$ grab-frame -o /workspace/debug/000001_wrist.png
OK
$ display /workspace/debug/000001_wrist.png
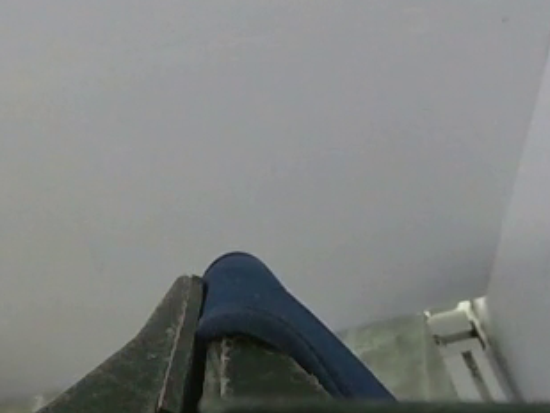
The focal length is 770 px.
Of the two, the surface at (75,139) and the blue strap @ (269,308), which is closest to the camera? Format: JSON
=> {"answer": "blue strap @ (269,308)"}
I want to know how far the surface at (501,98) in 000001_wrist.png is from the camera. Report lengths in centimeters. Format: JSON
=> {"answer_cm": 51.4}
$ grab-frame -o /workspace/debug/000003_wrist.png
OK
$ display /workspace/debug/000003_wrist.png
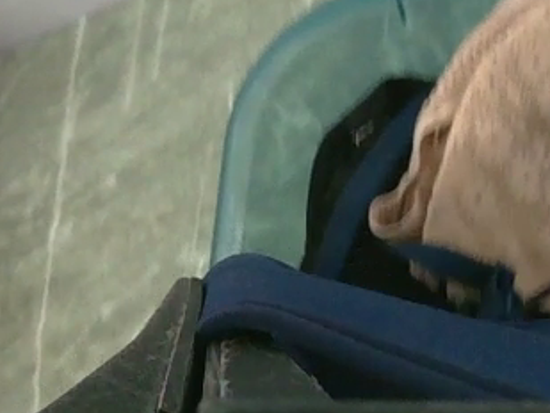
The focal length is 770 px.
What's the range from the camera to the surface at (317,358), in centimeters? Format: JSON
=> {"answer_cm": 11.6}
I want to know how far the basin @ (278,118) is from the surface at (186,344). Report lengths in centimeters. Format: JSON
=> {"answer_cm": 24.6}
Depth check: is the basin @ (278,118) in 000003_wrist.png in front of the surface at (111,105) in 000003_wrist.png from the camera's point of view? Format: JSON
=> {"answer": true}
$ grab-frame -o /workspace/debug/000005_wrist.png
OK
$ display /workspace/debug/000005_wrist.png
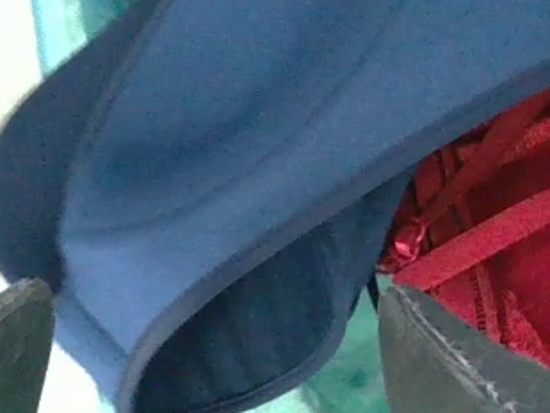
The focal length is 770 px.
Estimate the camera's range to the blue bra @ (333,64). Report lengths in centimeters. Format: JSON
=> {"answer_cm": 18.9}
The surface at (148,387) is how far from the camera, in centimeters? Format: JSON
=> {"answer_cm": 20.7}
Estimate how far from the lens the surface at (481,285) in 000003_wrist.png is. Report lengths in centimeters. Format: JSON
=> {"answer_cm": 29.2}
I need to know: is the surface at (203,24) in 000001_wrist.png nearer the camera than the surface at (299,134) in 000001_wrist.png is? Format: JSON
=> {"answer": true}
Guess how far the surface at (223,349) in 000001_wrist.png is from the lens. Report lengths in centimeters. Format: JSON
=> {"answer_cm": 10.4}
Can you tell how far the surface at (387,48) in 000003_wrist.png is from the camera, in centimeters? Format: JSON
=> {"answer_cm": 34.9}
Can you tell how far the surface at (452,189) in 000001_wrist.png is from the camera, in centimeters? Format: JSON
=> {"answer_cm": 56.8}
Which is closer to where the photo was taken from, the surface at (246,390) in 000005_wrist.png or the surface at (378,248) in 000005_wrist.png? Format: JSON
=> {"answer": "surface at (378,248) in 000005_wrist.png"}
